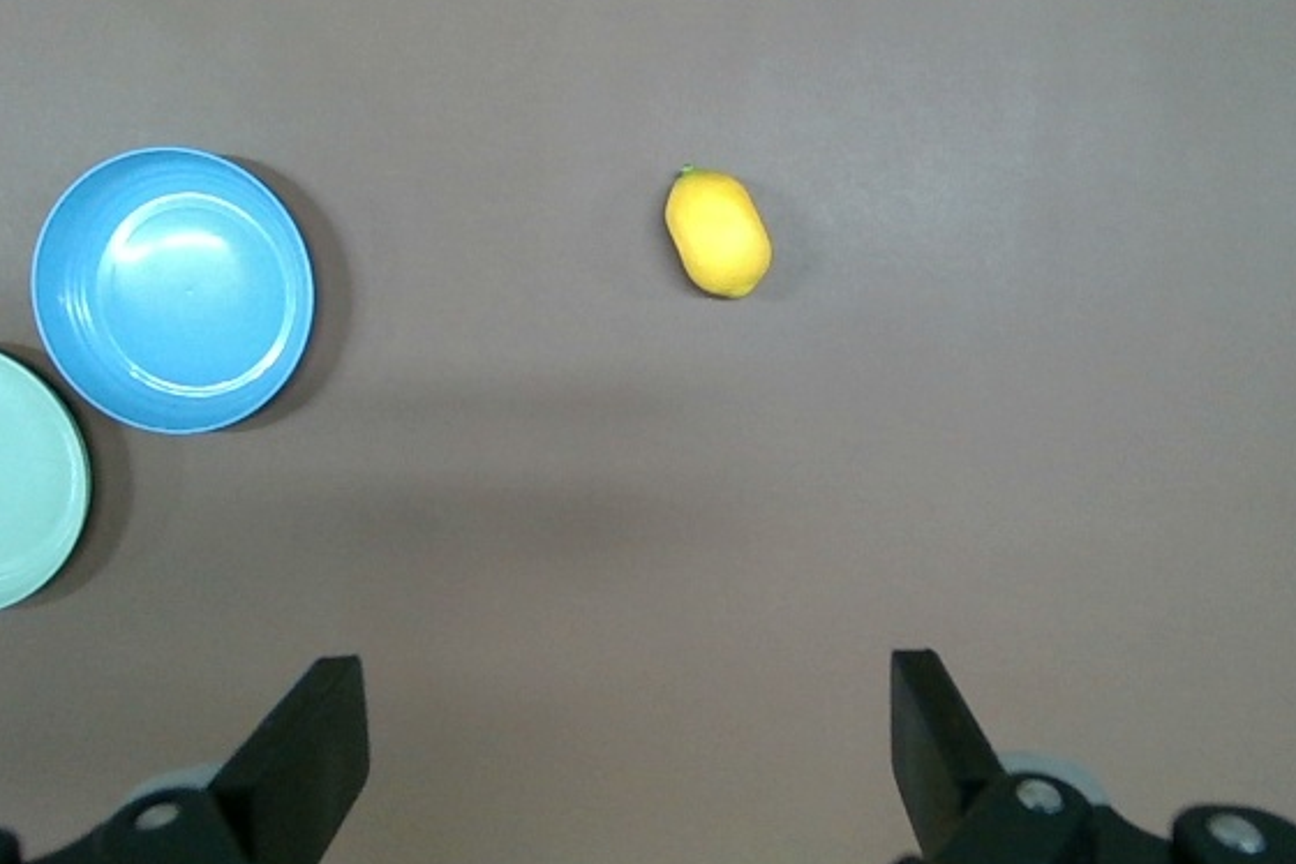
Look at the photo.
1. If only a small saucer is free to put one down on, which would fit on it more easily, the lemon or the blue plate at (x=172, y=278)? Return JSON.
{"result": "the lemon"}
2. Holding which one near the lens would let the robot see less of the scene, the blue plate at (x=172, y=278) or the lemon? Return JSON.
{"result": "the blue plate"}
